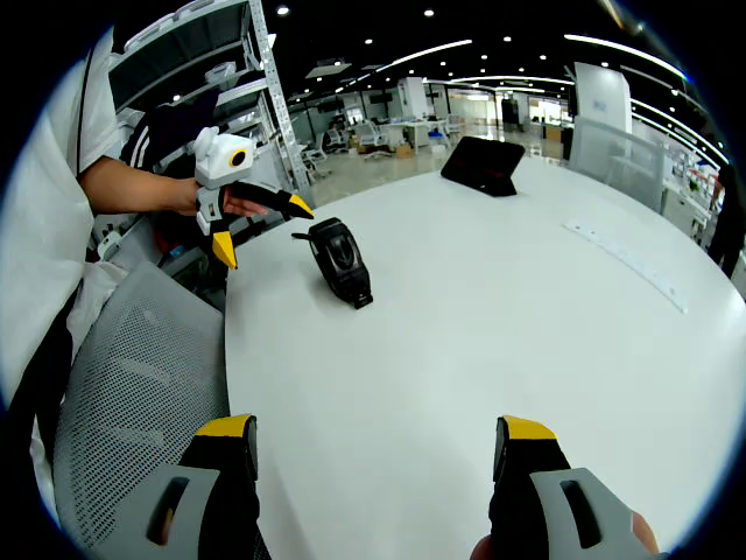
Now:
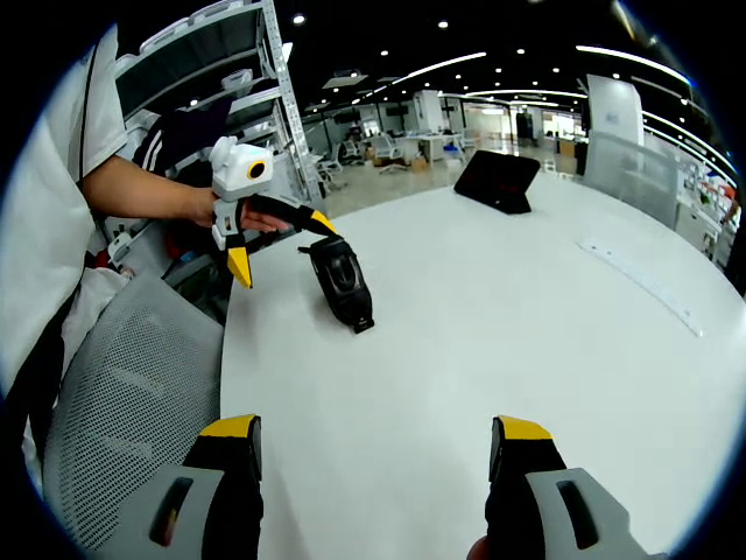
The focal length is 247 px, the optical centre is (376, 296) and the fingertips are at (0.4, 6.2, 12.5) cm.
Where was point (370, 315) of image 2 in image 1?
[368, 292]
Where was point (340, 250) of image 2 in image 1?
[339, 231]
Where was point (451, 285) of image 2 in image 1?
[443, 263]
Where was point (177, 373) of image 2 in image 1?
[183, 360]
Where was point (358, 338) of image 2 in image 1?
[357, 316]
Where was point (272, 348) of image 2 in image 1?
[275, 328]
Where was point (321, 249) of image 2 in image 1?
[319, 231]
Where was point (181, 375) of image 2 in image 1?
[186, 361]
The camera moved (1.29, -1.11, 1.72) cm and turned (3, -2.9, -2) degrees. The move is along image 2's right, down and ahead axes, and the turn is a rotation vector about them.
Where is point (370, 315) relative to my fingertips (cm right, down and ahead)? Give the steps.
In image 1: (368, 292)
Lens distortion: too large to triangulate
Depth ≈ 27.9 cm
Right of the camera = (x − centre x) × depth ÷ focal length = (370 − 376) × 27.9 ÷ 247 = -0.7 cm
Down from the camera = (y − centre y) × depth ÷ focal length = (315 − 296) × 27.9 ÷ 247 = 2.1 cm
Offset = (right, down, depth) − fingertips = (-0.7, 2.1, 27.9) − (0.4, 6.2, 12.5) = (-1.1, -4.1, 15.4) cm
Would the fingertips close on that exact spot? no
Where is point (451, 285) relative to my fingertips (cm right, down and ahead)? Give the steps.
In image 1: (443, 263)
Lens distortion: small
Without the rotation = (443, 263) rotated by (-3, 2.9, 2) degrees = (457, 278)
Parallax in y = 278 − 285 = -7 px, too small to triangulate
Depth ≈ 30.5 cm
Right of the camera ≈ 9.6 cm
Down from the camera ≈ -1.5 cm
Offset = (right, down, depth) − fingertips = (9.6, -1.5, 30.5) − (0.4, 6.2, 12.5) = (9.2, -7.7, 18.0) cm
Would the fingertips close on that exact spot? no
